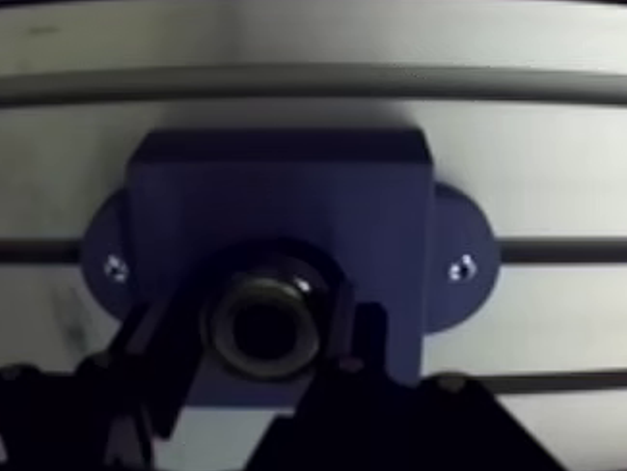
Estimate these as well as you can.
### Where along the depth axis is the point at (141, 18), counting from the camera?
approx. 18.4 cm

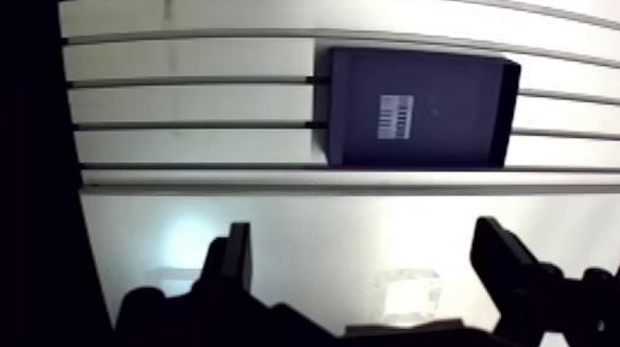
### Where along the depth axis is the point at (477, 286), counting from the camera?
approx. 61.2 cm

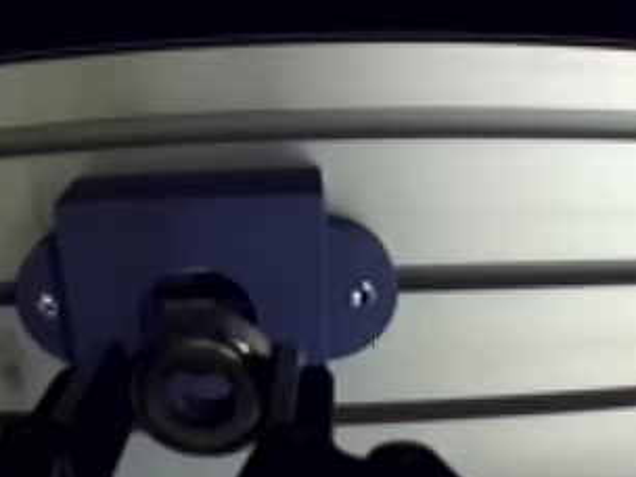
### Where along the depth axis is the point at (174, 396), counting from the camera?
approx. 17.5 cm

